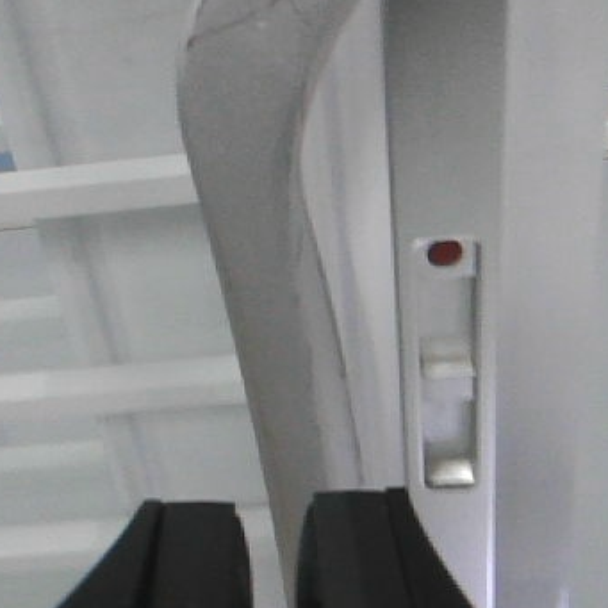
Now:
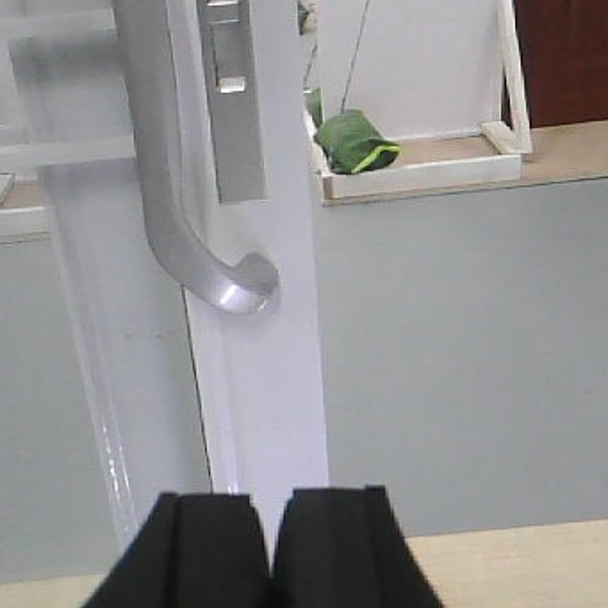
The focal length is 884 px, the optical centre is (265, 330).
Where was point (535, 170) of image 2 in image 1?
out of view
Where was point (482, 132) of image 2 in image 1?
out of view
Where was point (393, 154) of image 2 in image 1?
hidden
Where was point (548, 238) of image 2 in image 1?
out of view
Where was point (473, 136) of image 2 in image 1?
[607, 89]
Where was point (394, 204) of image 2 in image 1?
hidden
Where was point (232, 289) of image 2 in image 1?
out of view
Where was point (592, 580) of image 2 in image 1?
out of view
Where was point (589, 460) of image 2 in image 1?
out of view
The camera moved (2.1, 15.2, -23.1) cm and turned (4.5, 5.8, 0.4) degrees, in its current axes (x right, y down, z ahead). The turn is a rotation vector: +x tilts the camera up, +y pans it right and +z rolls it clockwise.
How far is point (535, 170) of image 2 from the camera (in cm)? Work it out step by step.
Match in image 1: out of view, so can't triangulate
Depth by eye ≈ 290.4 cm
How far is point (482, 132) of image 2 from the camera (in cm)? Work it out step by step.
Match in image 1: out of view, so can't triangulate
Depth by eye ≈ 325.7 cm
